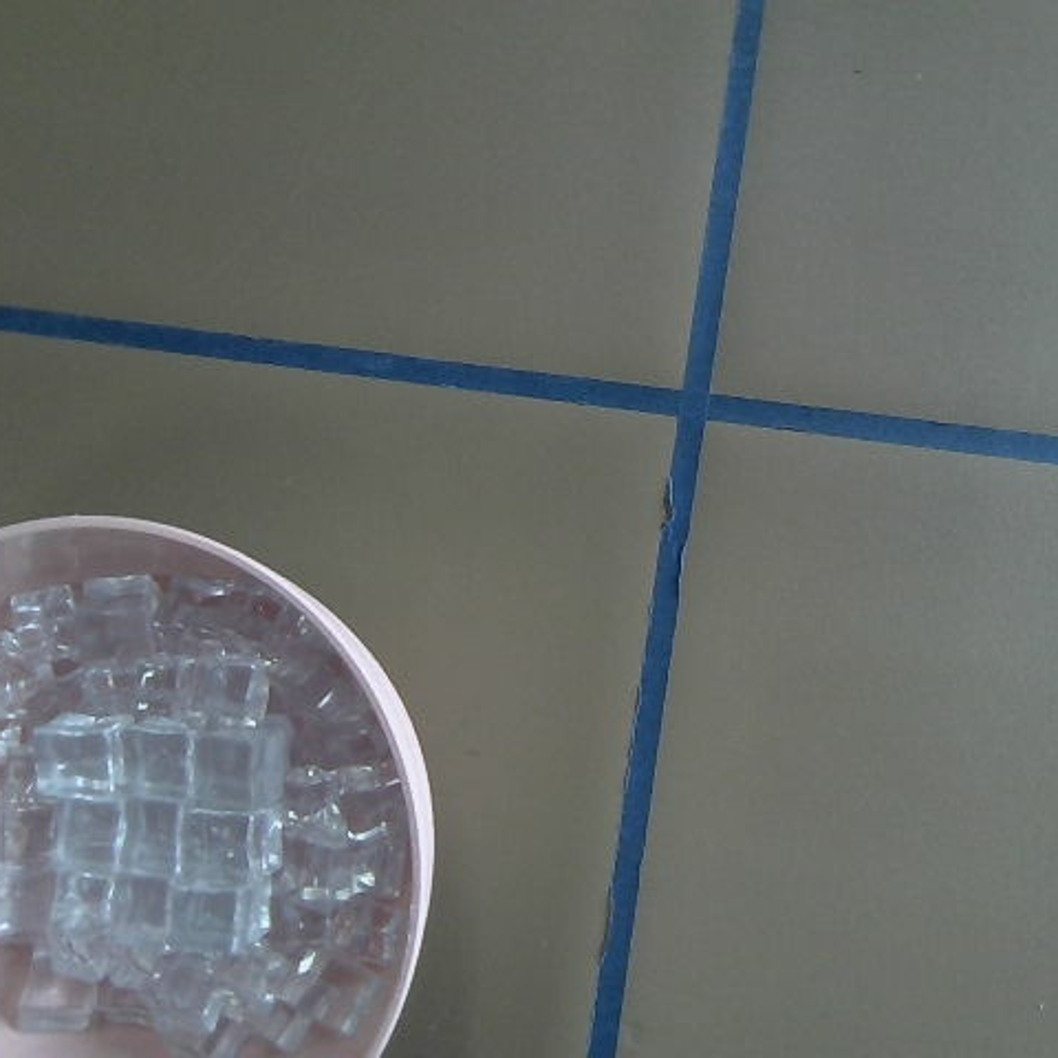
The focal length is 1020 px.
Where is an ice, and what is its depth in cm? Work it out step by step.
Location: (78, 748)
Edges: (36, 756), (120, 756)
Apparent span = 120 - 36 = 84 px
Real span ≈ 2.8 cm
Distance from the camera = focal length * real span / apparent span = 1020 * 2.8 / 84 = 34.0 cm
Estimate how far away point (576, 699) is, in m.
0.38
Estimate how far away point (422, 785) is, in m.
0.31
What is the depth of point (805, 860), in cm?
37.0
